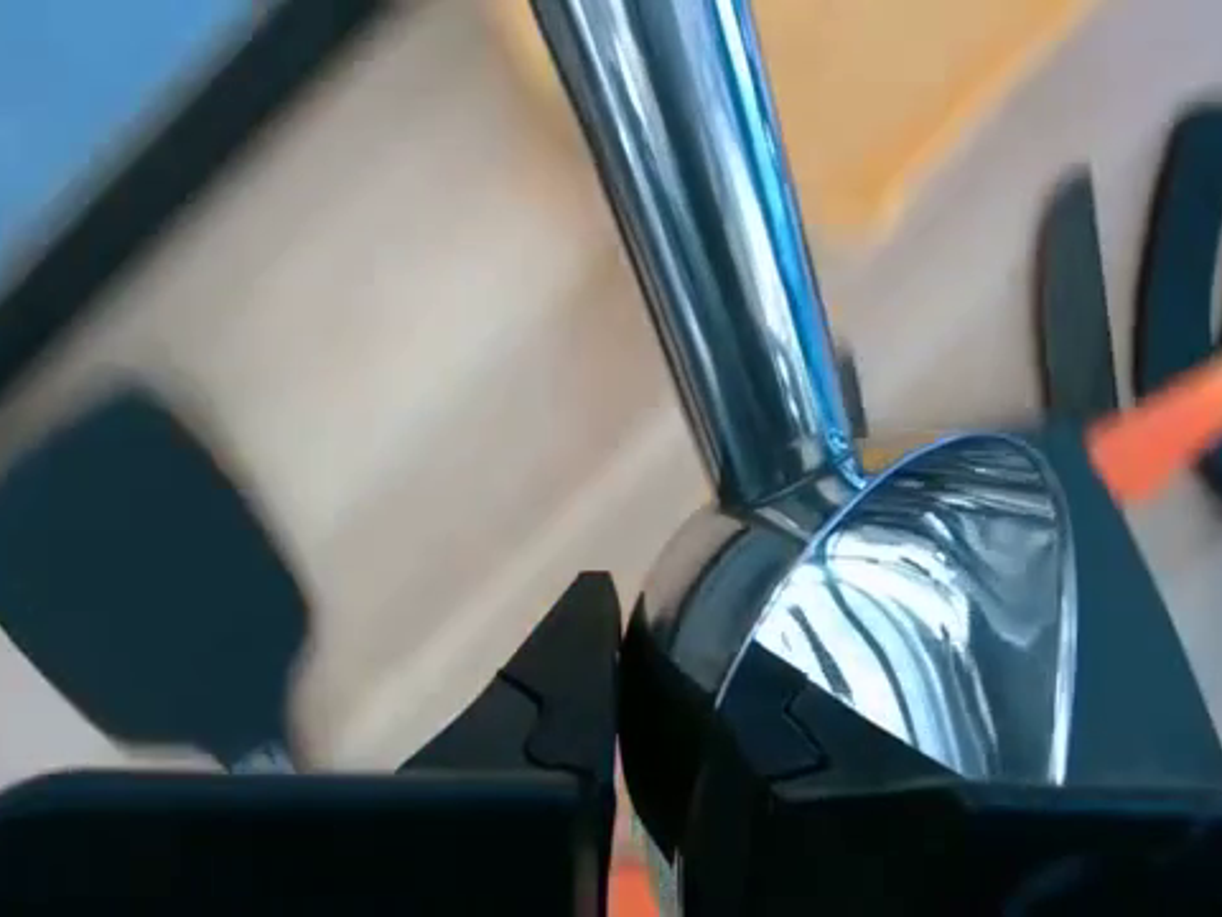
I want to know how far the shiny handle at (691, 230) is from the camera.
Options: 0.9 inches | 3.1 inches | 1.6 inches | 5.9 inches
3.1 inches
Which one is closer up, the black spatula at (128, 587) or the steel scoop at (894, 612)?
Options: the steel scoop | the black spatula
the steel scoop
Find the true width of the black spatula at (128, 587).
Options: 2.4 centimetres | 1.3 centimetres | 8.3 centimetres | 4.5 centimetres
8.3 centimetres
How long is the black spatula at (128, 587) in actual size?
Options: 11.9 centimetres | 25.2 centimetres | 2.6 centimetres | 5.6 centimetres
11.9 centimetres
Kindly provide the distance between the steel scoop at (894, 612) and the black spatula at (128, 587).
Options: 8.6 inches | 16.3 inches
8.6 inches
